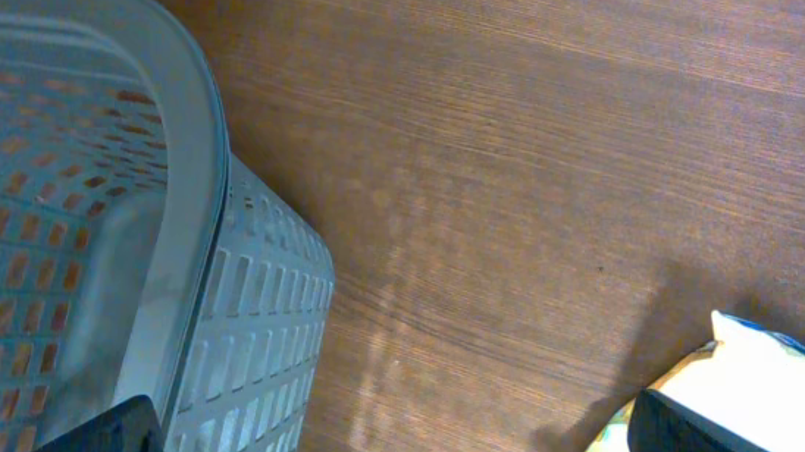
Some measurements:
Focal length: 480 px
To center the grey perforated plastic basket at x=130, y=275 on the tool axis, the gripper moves 247 millimeters left and 138 millimeters down.
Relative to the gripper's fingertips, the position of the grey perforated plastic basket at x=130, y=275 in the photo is higher.
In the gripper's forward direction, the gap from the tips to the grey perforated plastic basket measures 309 millimeters.
